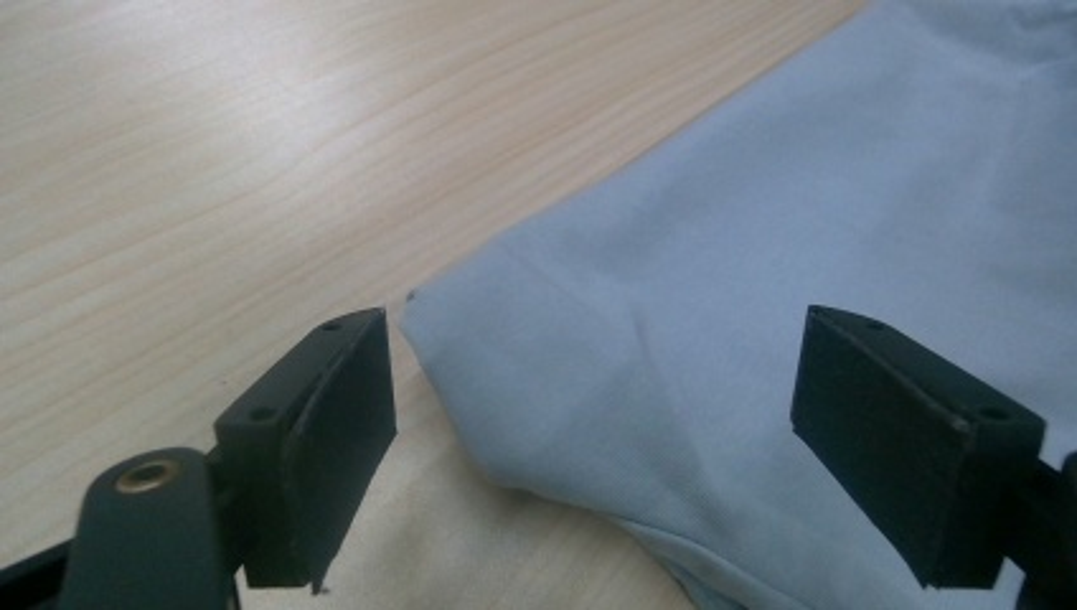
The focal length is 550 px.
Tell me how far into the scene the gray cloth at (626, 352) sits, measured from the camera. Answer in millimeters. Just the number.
132
